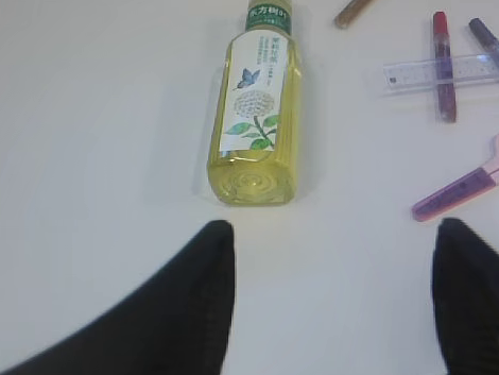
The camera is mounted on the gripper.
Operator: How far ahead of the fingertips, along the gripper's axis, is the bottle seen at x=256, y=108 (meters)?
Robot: 0.245
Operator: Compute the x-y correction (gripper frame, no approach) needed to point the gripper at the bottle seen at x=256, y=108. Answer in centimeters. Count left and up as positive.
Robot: [+5.2, -5.4]
